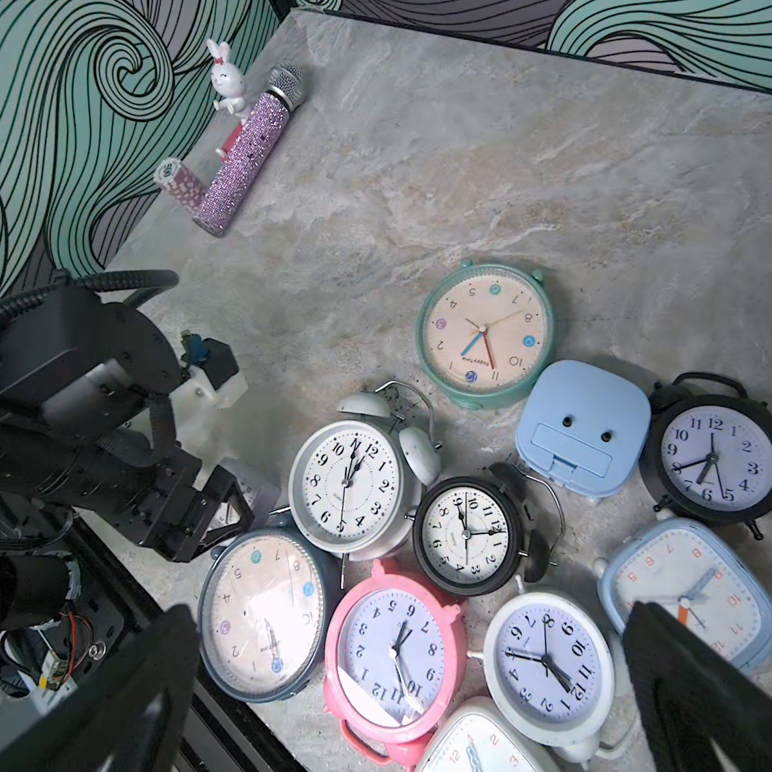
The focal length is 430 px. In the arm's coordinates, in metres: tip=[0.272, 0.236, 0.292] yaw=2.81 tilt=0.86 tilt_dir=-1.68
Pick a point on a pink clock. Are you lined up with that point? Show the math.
Pink clock: pixel (394, 647)
Spot straight below the gripper: (490, 584)
Gap right in the image ~ -0.076 m
Gap up in the image ~ -0.043 m
Image right, in the arm's axes = (cos(yaw), sin(yaw)) = (cos(2.81), sin(2.81)) = (-0.946, 0.326)
Image up, in the arm's axes = (-sin(yaw), cos(yaw)) = (-0.326, -0.946)
Move = gap right * image right + gap up * image up = -0.076 * (-0.946, 0.326) + (-0.043) * (-0.326, -0.946) = (0.086, 0.016) m
Target = tip + move = (0.272, 0.236) + (0.086, 0.016) = (0.358, 0.252) m
Distance to move = sqrt(0.086**2 + 0.016**2) = 0.087 m
Lined up (within 0.02 m)? 0.087 >= 0.02, so no
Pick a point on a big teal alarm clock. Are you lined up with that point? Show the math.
Big teal alarm clock: pixel (489, 317)
Spot straight below the gripper: (490, 584)
Gap right in the image ~ 0.011 m
Gap up in the image ~ 0.209 m
Image right, in the arm's axes = (cos(yaw), sin(yaw)) = (cos(2.81), sin(2.81)) = (-0.946, 0.326)
Image up, in the arm's axes = (-sin(yaw), cos(yaw)) = (-0.326, -0.946)
Move = gap right * image right + gap up * image up = 0.011 * (-0.946, 0.326) + 0.209 * (-0.326, -0.946) = (-0.079, -0.194) m
Target = tip + move = (0.272, 0.236) + (-0.079, -0.194) = (0.193, 0.042) m
Distance to move = sqrt((-0.079)**2 + (-0.194)**2) = 0.209 m
Lined up (within 0.02 m)? 0.209 >= 0.02, so no
